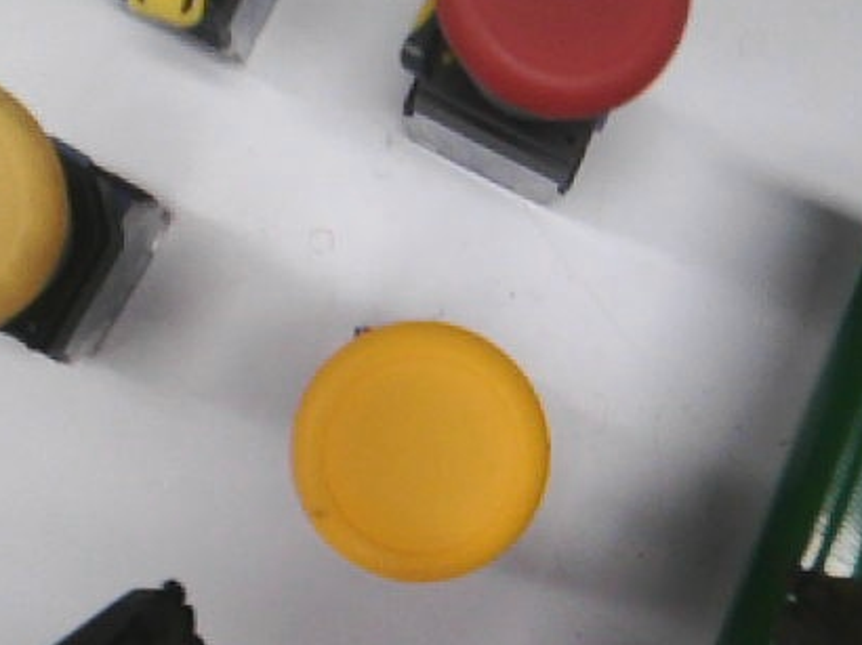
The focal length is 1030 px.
Grasp planning: width of the yellow button at pixel (421, 438)?
(1) 6.2 cm
(2) 10.3 cm
(3) 3.7 cm
(4) 17.0 cm
-> 3
Checking: how far is the yellow button at pixel (421, 438) from my camera right now?
(1) 8.7 cm
(2) 5.0 cm
(3) 15.1 cm
-> 3
